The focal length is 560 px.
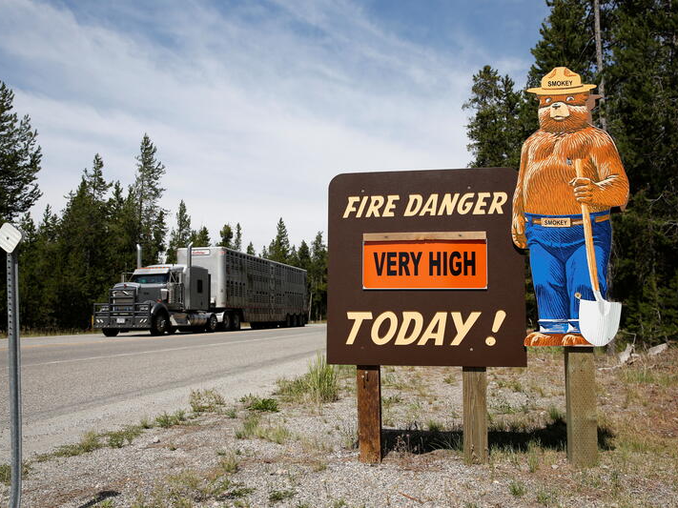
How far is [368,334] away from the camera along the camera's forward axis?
4749mm

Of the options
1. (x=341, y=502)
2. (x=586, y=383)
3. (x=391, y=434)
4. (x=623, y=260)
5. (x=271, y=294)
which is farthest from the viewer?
(x=271, y=294)

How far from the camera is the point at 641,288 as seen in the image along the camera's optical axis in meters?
18.1

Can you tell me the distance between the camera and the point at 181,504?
11.7 feet

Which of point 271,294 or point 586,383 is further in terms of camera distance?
point 271,294

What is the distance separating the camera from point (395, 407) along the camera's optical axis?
23.3 feet

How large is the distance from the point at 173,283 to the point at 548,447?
22480 mm

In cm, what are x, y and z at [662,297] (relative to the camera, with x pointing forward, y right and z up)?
(1660, 975, -132)

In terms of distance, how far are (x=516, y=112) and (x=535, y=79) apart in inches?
313

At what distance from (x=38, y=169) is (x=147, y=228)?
2424 cm

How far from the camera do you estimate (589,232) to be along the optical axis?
14.8 ft

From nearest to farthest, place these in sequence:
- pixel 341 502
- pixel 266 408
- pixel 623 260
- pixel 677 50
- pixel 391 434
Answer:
pixel 341 502
pixel 391 434
pixel 266 408
pixel 677 50
pixel 623 260

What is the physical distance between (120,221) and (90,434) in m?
59.7

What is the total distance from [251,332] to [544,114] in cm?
2544

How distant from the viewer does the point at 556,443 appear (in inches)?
200

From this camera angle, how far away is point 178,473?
4282mm

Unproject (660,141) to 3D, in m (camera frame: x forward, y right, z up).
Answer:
(14.46, 8.45, 2.96)

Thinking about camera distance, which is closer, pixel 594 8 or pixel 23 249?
pixel 594 8

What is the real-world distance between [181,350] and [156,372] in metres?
4.88

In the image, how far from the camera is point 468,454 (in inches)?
174

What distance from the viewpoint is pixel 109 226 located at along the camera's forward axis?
58.9 metres

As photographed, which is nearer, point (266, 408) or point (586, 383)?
point (586, 383)

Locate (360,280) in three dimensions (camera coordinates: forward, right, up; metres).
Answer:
(4.81, 0.19, -0.23)
